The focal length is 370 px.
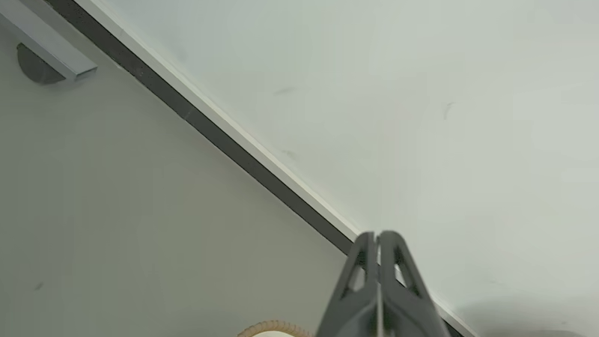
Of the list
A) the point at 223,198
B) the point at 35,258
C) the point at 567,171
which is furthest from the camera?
the point at 223,198

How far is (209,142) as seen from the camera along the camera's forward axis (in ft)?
2.487

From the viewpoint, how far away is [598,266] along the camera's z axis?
594 mm

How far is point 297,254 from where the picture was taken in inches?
28.07

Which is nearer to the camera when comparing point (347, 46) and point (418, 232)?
point (347, 46)

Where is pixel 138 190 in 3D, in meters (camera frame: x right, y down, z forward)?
(-0.242, 0.036, 0.608)

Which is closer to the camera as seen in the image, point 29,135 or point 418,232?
point 29,135

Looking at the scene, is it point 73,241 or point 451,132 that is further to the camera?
point 451,132

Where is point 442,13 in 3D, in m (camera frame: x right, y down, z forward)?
(0.202, -0.220, 0.514)

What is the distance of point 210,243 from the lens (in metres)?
0.623

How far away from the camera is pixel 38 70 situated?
60.7 cm

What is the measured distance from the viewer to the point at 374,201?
2.311 ft

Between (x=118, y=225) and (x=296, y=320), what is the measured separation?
309 millimetres

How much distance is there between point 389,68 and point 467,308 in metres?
0.564

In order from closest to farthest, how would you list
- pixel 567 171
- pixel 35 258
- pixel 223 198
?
pixel 35 258, pixel 567 171, pixel 223 198

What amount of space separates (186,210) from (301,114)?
252mm

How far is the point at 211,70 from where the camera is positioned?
689 mm

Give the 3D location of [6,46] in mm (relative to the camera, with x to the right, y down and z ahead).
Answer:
(-427, -178, 629)

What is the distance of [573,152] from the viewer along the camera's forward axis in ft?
1.722

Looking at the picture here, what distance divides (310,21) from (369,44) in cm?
9.6

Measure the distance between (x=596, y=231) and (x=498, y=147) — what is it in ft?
0.840

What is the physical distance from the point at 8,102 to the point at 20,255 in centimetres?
23.1

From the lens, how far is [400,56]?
22.07 inches
